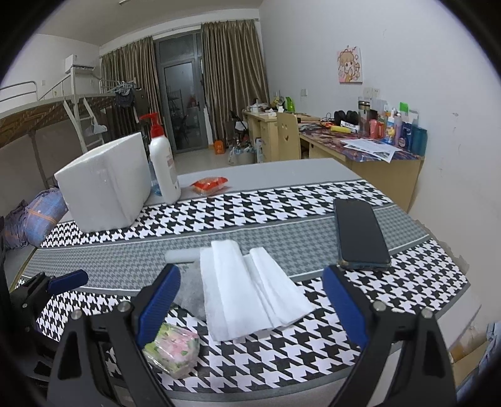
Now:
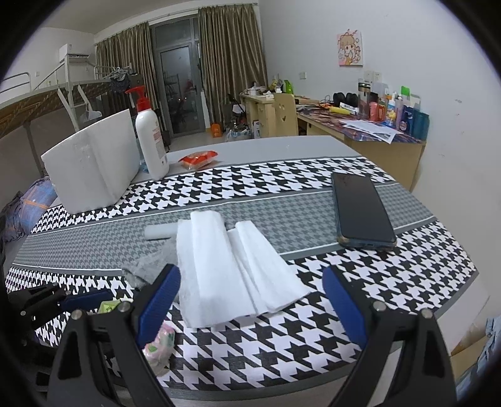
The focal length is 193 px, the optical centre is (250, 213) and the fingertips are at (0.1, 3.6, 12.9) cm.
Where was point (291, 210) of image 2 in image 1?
[298, 236]
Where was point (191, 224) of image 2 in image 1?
[212, 252]
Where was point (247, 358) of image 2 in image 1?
[265, 364]
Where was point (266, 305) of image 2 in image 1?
[280, 320]
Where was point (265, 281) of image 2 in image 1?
[278, 300]
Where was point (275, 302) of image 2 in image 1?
[287, 318]
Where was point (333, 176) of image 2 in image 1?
[335, 201]
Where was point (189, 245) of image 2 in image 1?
[212, 270]
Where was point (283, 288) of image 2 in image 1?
[293, 306]
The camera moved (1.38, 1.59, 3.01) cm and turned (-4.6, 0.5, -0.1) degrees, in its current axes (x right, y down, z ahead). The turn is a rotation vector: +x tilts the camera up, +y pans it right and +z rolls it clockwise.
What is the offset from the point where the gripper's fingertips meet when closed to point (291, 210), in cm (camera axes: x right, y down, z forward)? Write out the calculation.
In image 1: (298, 236)
Lens distortion: too large to triangulate
Depth by eye ≈ 25.2 cm
Right of the camera = (x - centre x) · depth / focal length = (291 - 250) · 25.2 / 193 = 5.4 cm
Down from the camera = (y - centre y) · depth / focal length = (210 - 213) · 25.2 / 193 = -0.4 cm
Offset = (right, down, depth) - fingertips = (5.4, -0.4, 25.2) - (0.1, 3.6, 12.9) = (5.3, -4.0, 12.3) cm
Would the fingertips close on that exact spot? no
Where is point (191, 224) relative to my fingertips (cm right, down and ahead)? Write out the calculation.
In image 1: (212, 252)
Lens distortion: small
Corrected for the turn = (212, 252) rotated by (4.6, -0.5, 0.1) degrees = (211, 236)
Disparity in x = 211 - 191 = 20 px
Pixels from centre = 211 - 250 = -39 px
Depth = (focal length · move right - pixels from centre · move ahead) / disparity = (193 · 1.38 - (-39) · 3.01) / 20 = (266.34 - (-117.39)) / 20 = 383.73 / 20 = 19.2 cm
Right of the camera ≈ -6.1 cm
Down from the camera ≈ 1.2 cm
Offset = (right, down, depth) - fingertips = (-6.1, 1.2, 19.2) - (0.1, 3.6, 12.9) = (-6.2, -2.4, 6.3) cm
Would the fingertips close on that exact spot? no
